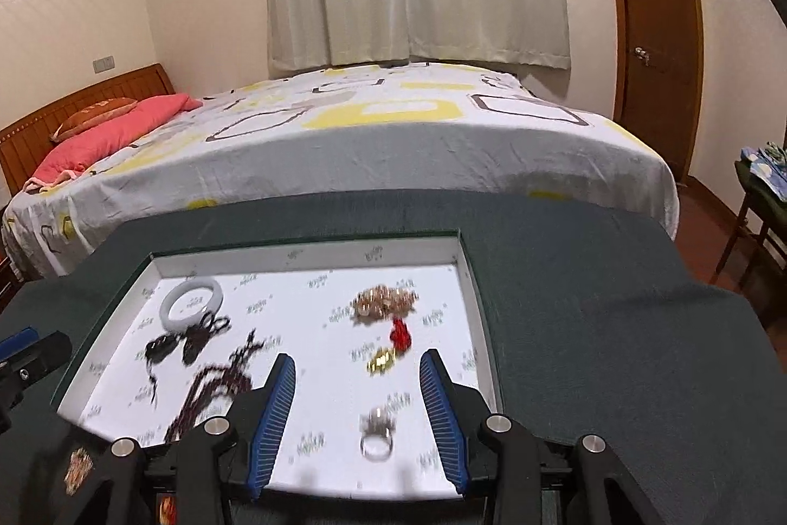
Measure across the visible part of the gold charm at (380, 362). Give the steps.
Real span ~ 2.3 cm
Edges: (371, 374), (392, 349)
Span in the image = sqrt((392 - 371)**2 + (374 - 349)**2) = 33 px
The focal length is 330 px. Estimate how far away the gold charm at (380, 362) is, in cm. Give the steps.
Distance from the camera = focal length * real span / span in the image = 330 * 2.3 / 33 = 23.0 cm
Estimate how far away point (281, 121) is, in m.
0.60
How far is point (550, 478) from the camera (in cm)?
6.1
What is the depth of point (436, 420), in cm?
9.3
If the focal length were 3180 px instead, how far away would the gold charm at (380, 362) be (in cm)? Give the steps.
Distance from the camera = focal length * real span / span in the image = 3180 * 2.3 / 33 = 221.6 cm
